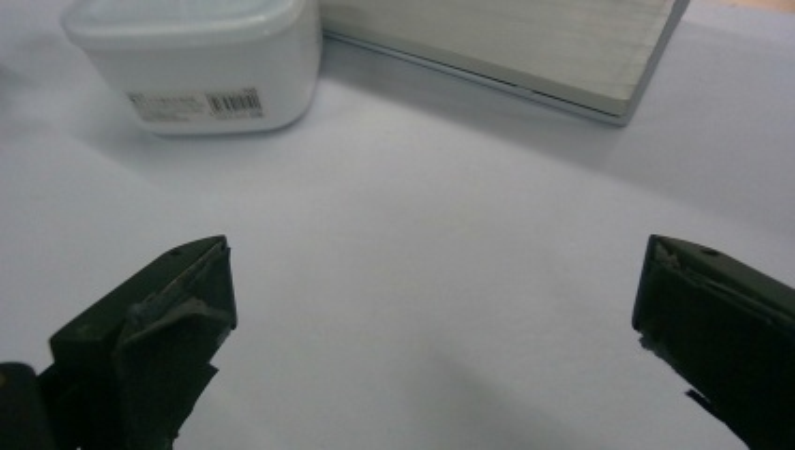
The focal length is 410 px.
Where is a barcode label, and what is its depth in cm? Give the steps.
Pixel: (235, 104)
Edge pixels: (134, 108), (261, 103)
Size in the image = sqrt((261 - 134)^2 + (108 - 103)^2) = 127 px
Actual size ≈ 6.6 cm
Distance from the camera = focal length * actual size / size in the image = 410 * 6.6 / 127 = 21.3 cm
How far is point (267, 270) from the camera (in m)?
0.173
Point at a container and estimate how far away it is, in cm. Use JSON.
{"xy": [209, 62], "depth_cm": 19.1}
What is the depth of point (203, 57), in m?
0.189
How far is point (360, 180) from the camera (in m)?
0.205
